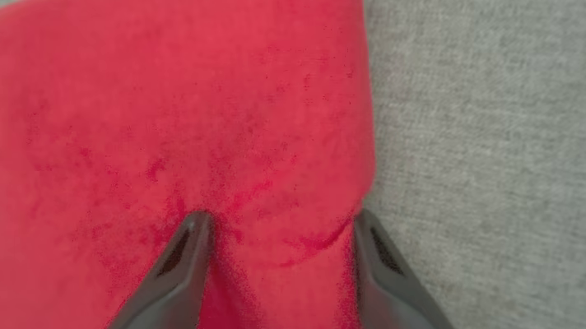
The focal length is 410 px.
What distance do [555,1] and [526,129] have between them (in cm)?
3.5

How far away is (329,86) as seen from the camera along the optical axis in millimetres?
99

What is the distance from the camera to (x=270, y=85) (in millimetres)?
99

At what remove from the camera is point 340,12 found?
0.100 m

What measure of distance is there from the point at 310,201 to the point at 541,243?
0.052m

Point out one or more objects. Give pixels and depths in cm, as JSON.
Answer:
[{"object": "garment", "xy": [108, 99], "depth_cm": 10.4}]

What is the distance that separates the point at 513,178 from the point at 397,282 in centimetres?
4.1

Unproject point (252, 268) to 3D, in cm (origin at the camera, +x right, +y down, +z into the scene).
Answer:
(-1.0, 2.6, 9.9)

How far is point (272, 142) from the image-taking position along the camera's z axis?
0.100 meters

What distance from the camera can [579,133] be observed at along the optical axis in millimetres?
97

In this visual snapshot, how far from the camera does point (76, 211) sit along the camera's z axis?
10.5 cm

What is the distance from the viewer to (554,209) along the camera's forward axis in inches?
3.69

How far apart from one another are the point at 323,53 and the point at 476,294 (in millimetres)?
66

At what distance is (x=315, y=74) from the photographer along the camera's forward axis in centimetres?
9.9

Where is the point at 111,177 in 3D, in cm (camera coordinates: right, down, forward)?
(-4.8, 0.3, 10.5)
